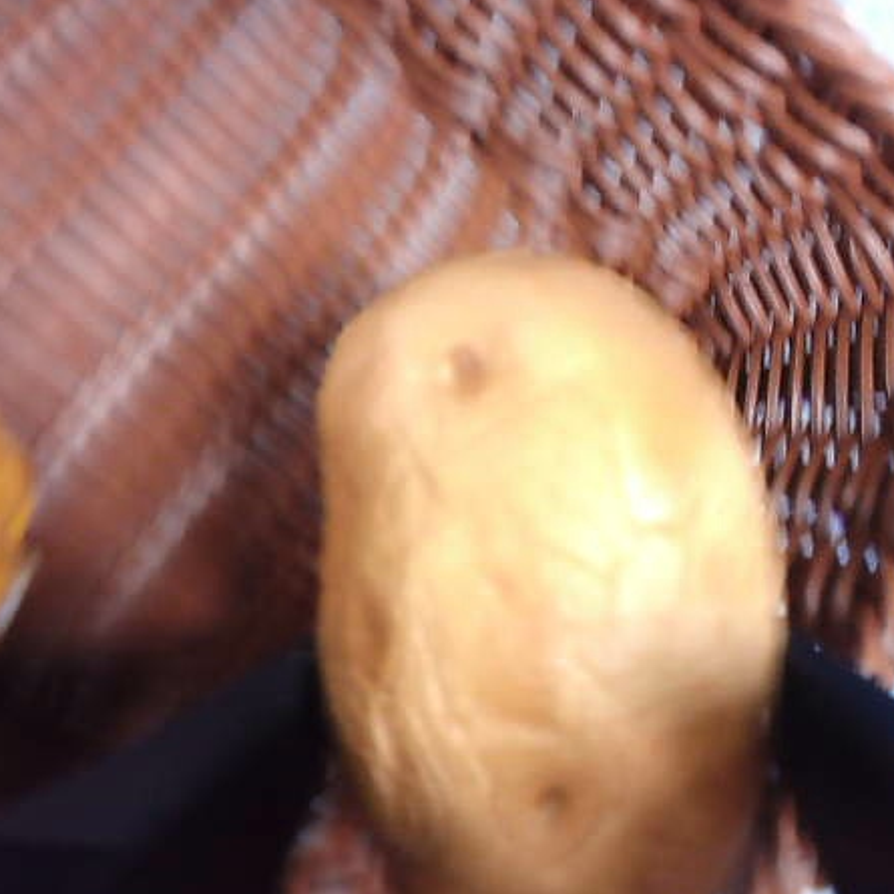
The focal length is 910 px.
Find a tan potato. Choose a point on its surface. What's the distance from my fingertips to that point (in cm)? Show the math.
Where the fingertips would meet: at (549, 651), depth ≈ 13.3 cm
Tan potato: at (555, 627), depth ≈ 9.6 cm
Ahead = object depth - fingertip depth = 9.6 - 13.3 = -3.7 cm
Right of the fingertips ≈ 0.1 cm
Down from the fingertips ≈ -1.0 cm
Distance = √(ahead² + right² + down²) = √((-3.7)² + 0.1² + (-1.0)²) = 3.8 cm
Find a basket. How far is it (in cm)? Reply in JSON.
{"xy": [157, 215], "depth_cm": 21.4}
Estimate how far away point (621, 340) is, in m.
0.107
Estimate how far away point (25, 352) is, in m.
0.200
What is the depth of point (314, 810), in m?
0.136
